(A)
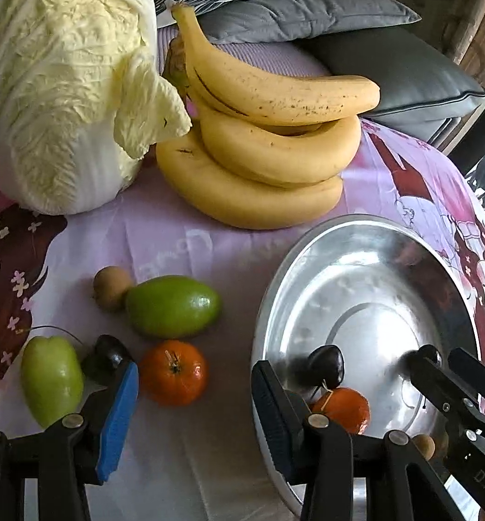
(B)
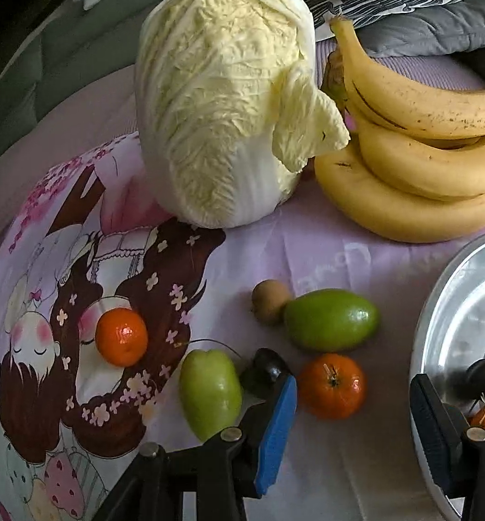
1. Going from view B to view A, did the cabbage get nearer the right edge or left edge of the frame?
left edge
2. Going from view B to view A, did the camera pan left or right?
right
